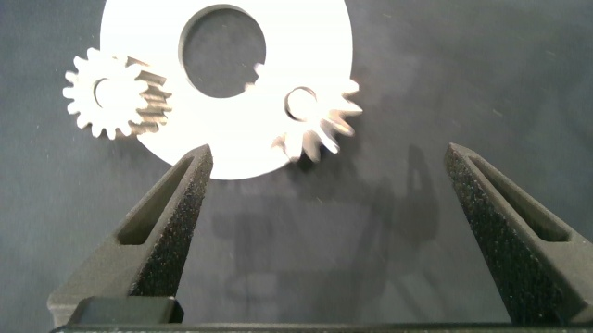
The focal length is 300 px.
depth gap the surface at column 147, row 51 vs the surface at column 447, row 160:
4.0 centimetres
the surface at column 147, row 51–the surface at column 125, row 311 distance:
15.1 centimetres
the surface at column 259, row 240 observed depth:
18.5 centimetres
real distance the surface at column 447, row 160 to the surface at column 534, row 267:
6.0 centimetres
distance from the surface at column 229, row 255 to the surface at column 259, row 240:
2.2 centimetres
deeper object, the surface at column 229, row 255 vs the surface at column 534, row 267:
The surface at column 229, row 255
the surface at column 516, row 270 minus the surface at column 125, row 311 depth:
2.0 centimetres
